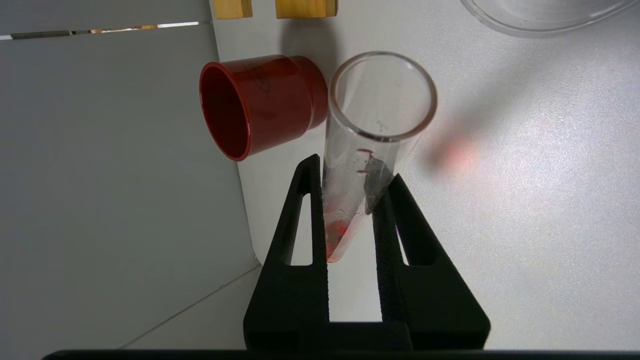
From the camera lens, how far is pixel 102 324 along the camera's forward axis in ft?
1.459

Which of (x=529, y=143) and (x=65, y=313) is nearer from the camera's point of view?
(x=529, y=143)

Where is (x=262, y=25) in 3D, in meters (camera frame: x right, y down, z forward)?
(-0.057, -0.159, 0.336)

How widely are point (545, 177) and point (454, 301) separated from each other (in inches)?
6.02

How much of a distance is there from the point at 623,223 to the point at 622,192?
0.017 meters

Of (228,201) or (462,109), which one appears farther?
(228,201)

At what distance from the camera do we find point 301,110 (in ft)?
0.908

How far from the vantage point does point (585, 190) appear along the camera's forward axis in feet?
0.560

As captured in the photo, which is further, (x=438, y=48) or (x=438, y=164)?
(x=438, y=164)

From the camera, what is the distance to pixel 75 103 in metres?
0.348

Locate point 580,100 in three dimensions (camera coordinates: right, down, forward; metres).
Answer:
(0.131, -0.038, 0.159)

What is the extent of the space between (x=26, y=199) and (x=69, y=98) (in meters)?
0.119

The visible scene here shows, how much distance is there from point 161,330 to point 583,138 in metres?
0.582

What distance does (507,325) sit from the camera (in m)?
0.237

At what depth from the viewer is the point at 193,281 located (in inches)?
20.58

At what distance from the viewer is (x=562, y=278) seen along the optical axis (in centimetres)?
19.5

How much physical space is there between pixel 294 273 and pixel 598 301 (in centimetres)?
20.3

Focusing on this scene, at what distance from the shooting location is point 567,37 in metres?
0.155

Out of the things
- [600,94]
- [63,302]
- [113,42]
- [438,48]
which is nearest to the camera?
[600,94]

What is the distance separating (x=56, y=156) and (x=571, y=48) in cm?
45.7

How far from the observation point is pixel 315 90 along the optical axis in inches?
11.17

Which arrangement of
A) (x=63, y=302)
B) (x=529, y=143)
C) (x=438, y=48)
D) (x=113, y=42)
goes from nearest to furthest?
1. (x=529, y=143)
2. (x=438, y=48)
3. (x=113, y=42)
4. (x=63, y=302)

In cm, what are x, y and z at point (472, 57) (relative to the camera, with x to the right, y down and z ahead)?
(9.3, -7.2, 19.1)
